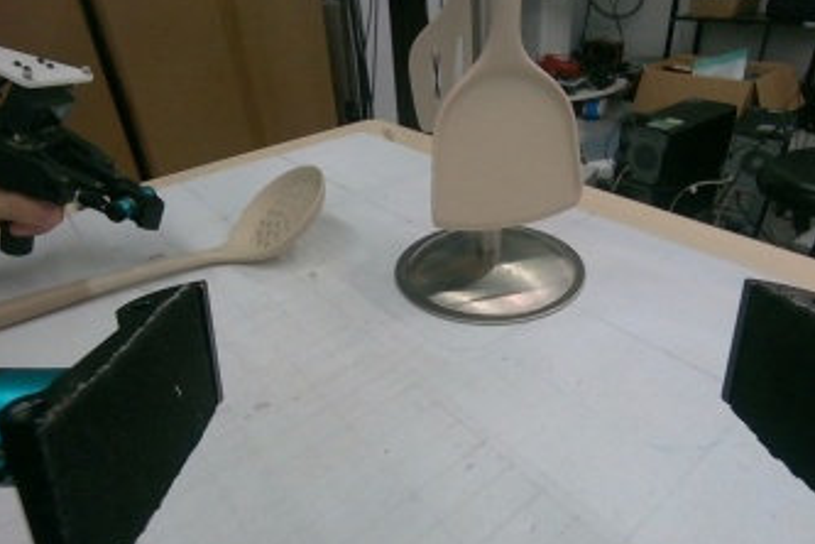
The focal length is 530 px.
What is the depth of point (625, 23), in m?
3.19
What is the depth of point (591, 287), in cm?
39.3
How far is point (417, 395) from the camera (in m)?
0.31
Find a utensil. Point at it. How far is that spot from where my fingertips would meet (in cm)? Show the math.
Where the fingertips would meet: at (456, 309), depth ≈ 11.2 cm
Utensil: at (505, 145), depth ≈ 32.0 cm
Forward = object depth − fingertip depth = 32.0 − 11.2 = 20.8 cm
Right of the fingertips ≈ 4.6 cm
Down from the fingertips ≈ -8.6 cm
Straight-line distance = √(forward² + right² + down²) = √(20.8² + 4.6² + (-8.6)²) = 23.0 cm
